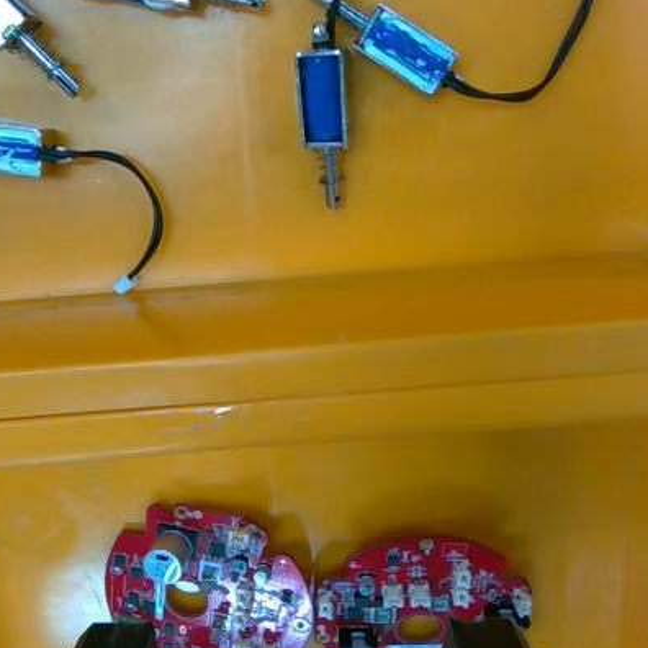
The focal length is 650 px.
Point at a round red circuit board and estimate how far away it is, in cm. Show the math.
Position in the image: (387, 591)
Endpoints: (316, 604), (531, 604)
Apparent span = 531 − 316 = 215 px
Physical span ≈ 8.9 cm
Depth = focal length × physical span ÷ apparent span = 650 × 8.9 ÷ 215 = 26.9 cm
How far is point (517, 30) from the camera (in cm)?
21.1
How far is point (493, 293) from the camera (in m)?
0.208
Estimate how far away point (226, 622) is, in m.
0.276
